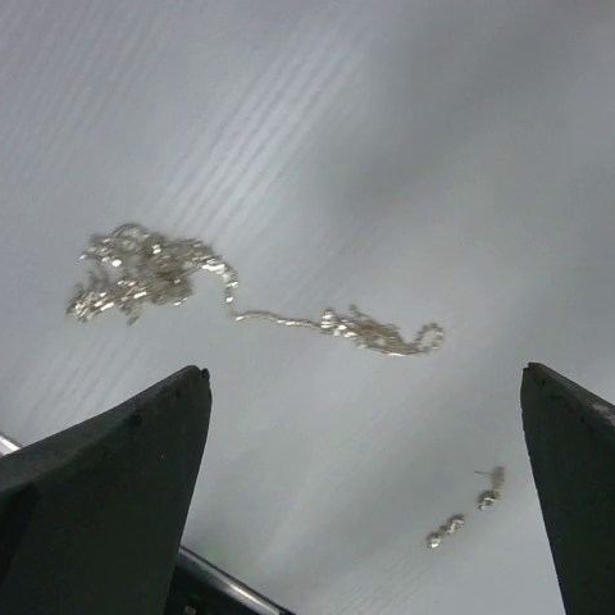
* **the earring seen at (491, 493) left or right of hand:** right
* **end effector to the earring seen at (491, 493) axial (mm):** 29
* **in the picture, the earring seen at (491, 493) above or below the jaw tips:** below
